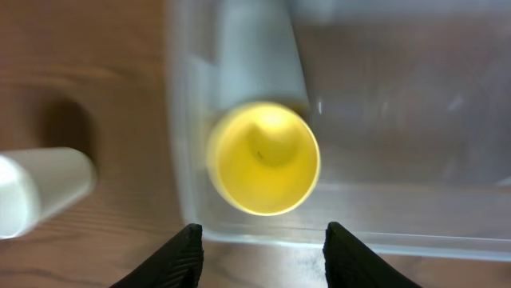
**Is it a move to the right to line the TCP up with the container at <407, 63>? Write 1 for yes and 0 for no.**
1

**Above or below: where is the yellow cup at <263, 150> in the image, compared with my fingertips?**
above

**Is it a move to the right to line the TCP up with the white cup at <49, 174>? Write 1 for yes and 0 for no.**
0

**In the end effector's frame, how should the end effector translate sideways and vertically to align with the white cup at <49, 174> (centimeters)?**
left 19.4 cm, then down 5.9 cm

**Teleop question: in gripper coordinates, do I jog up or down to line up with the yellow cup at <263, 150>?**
down

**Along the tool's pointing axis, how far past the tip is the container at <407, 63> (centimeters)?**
about 18.3 cm

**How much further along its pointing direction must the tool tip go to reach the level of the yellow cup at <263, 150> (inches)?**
about 6.1 in

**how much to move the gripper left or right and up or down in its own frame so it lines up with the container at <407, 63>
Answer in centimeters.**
right 14.3 cm, then up 3.3 cm

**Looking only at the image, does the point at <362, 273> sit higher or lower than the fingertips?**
lower

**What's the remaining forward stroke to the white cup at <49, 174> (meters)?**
about 0.131 m

